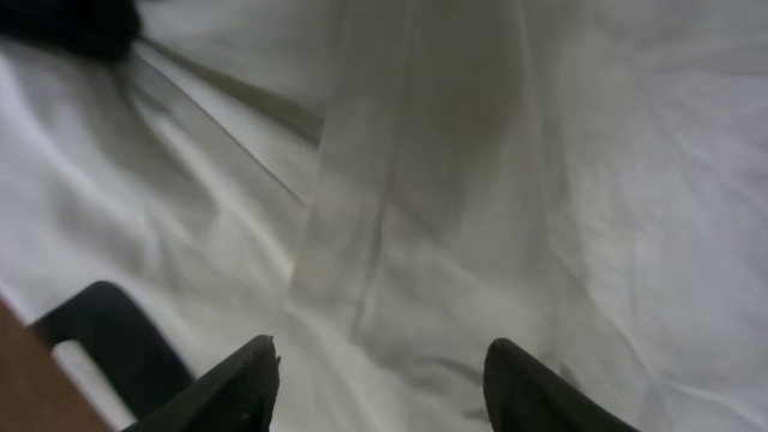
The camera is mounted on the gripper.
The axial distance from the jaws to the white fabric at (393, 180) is 6 centimeters.
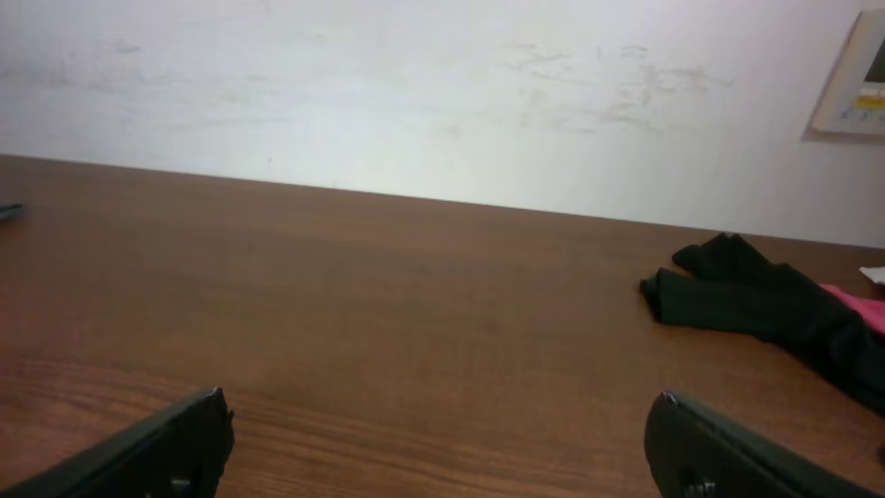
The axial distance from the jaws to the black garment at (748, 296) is 30 centimeters.
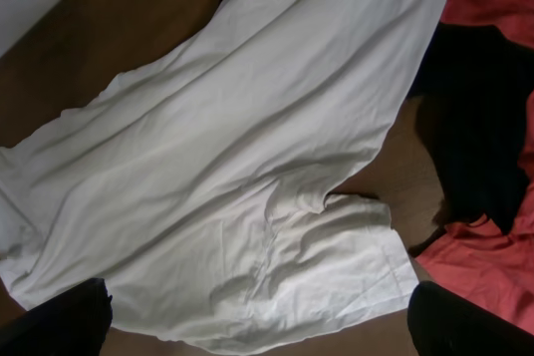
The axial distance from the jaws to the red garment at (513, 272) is 17 centimeters.
